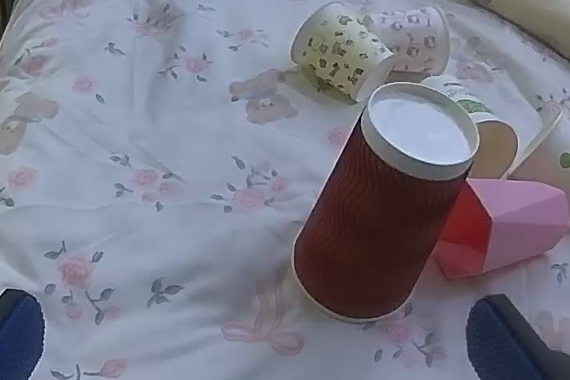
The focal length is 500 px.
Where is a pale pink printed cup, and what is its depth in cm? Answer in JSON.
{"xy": [415, 32], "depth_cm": 43.4}
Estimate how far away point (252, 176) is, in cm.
35.8
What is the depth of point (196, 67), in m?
0.433
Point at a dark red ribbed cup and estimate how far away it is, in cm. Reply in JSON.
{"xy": [370, 234], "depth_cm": 24.5}
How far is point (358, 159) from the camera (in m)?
0.236
